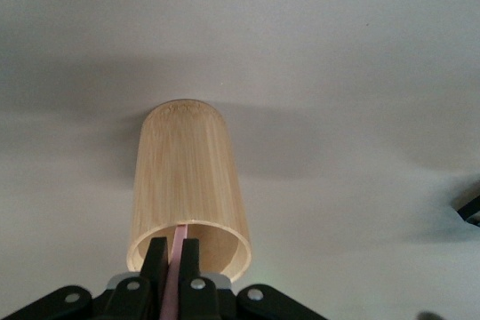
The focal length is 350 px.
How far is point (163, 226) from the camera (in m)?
0.193
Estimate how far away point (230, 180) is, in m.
0.243
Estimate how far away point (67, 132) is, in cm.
30.9
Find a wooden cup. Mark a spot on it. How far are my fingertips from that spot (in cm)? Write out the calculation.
Where the fingertips would meet: pixel (175, 254), depth: about 16.4 cm
Wooden cup: pixel (187, 185), depth: about 21.5 cm
Forward = object depth - fingertip depth = 21.5 - 16.4 = 5.1 cm
Right of the fingertips: about 0.4 cm
Down from the fingertips: about -2.5 cm
Straight-line distance = sqrt(forward^2 + right^2 + down^2) = sqrt(5.1^2 + 0.4^2 + (-2.5)^2) = 5.7 cm
